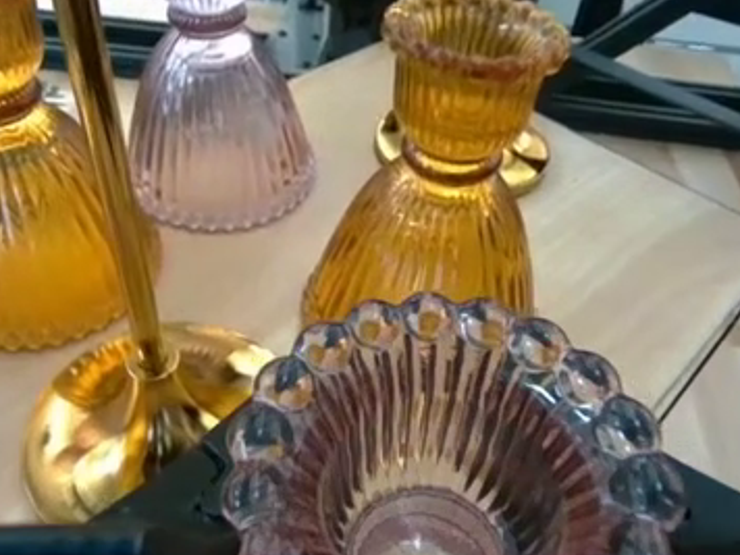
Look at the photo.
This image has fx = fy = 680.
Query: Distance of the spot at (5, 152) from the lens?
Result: Roughly 16cm.
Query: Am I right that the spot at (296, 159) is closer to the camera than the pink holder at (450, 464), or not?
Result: No.
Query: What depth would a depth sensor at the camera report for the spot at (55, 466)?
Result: Roughly 15cm.
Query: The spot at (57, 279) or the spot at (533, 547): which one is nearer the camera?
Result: The spot at (533, 547).
